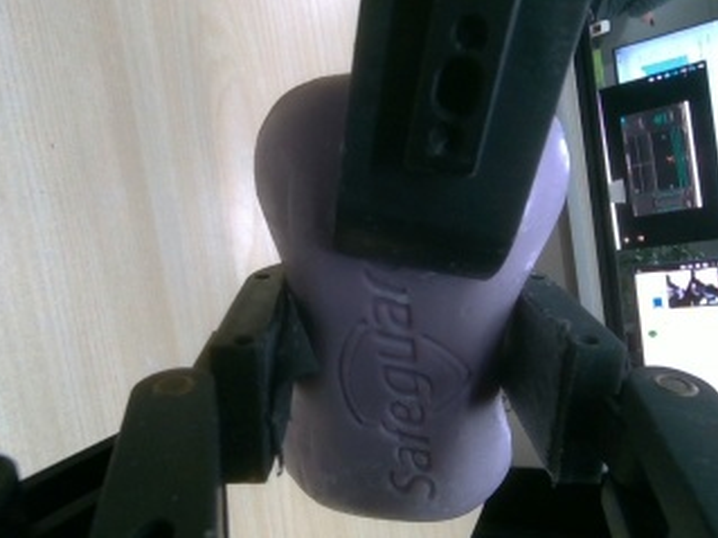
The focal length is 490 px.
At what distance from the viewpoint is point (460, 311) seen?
77 millimetres

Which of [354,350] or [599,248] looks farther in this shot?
[599,248]

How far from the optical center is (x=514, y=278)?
79 millimetres

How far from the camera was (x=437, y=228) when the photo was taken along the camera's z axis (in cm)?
6.8

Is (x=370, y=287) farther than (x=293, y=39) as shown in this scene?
No

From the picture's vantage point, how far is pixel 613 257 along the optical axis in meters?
1.64

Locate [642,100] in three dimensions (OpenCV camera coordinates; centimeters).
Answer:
(89.0, -53.0, 154.0)

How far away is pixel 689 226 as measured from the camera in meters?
1.53

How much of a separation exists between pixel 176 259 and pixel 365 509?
16.4 centimetres

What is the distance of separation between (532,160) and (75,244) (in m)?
0.17

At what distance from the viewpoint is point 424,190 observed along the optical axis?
6.6 centimetres

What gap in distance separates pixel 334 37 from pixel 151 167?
229 millimetres

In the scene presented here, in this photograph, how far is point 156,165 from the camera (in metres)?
0.21

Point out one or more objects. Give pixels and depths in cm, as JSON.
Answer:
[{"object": "soap", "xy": [415, 336], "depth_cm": 7.7}]

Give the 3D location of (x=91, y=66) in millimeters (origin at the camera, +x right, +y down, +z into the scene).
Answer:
(-107, -81, 191)

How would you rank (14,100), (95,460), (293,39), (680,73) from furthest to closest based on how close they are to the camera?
(680,73)
(293,39)
(14,100)
(95,460)

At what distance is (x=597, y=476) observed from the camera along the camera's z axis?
70 millimetres

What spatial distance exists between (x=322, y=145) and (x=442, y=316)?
0.105 feet
